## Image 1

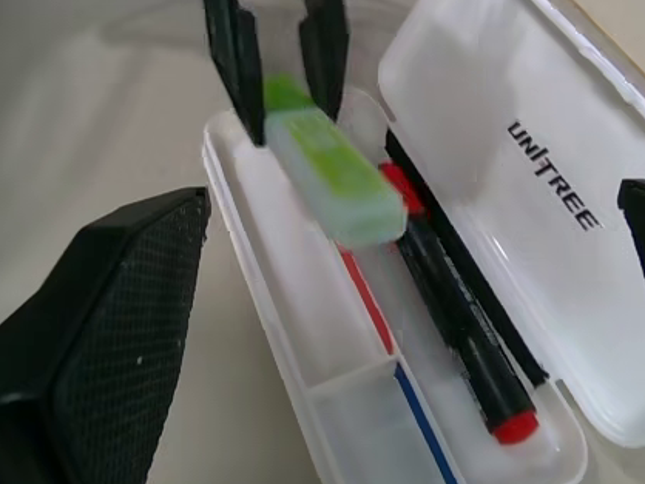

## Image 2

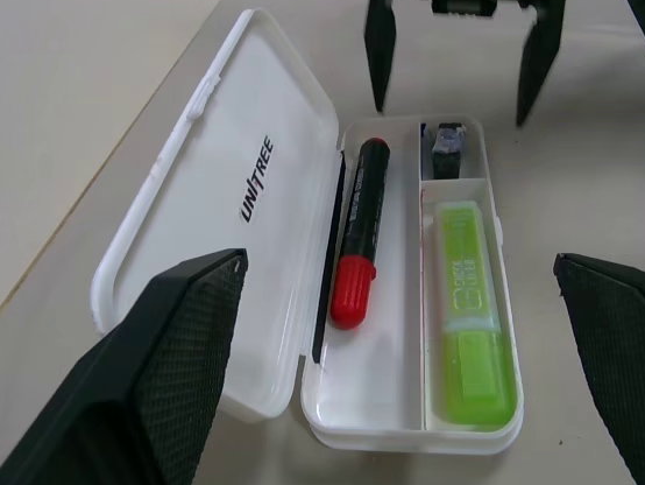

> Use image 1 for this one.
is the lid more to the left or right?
right
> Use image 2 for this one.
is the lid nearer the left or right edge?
left
